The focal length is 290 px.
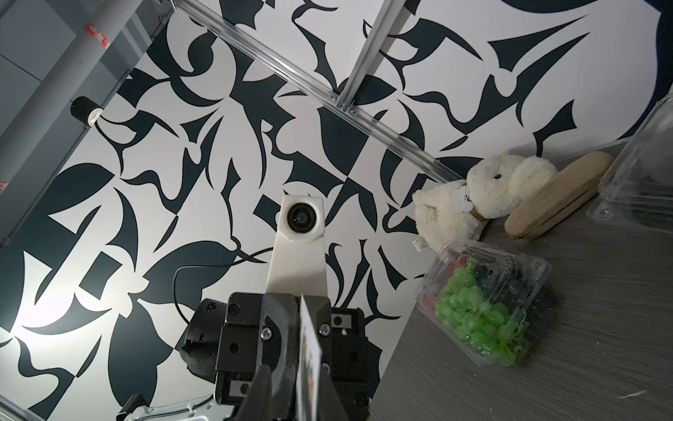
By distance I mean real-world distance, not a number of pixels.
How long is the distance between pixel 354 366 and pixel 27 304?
84.0 cm

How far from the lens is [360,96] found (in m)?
0.76

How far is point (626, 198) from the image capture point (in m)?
0.35

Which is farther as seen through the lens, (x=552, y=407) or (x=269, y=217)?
(x=269, y=217)

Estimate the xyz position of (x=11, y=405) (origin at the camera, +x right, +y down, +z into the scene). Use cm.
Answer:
(-73.2, 41.2, 54.0)

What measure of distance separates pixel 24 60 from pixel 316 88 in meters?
2.71

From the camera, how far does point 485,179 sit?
600mm

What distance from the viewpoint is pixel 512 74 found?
1.733 ft

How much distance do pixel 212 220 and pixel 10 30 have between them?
2628 millimetres

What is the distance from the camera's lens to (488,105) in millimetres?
604

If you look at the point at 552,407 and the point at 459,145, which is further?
the point at 459,145

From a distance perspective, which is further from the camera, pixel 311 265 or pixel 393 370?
pixel 393 370

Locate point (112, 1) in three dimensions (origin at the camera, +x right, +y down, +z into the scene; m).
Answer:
(-1.479, -1.290, 1.706)

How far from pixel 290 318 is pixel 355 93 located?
69.2cm

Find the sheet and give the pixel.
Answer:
[310,346]

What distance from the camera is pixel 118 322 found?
61.7 cm

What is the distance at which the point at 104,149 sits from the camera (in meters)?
0.65

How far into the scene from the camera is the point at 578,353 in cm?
38.3
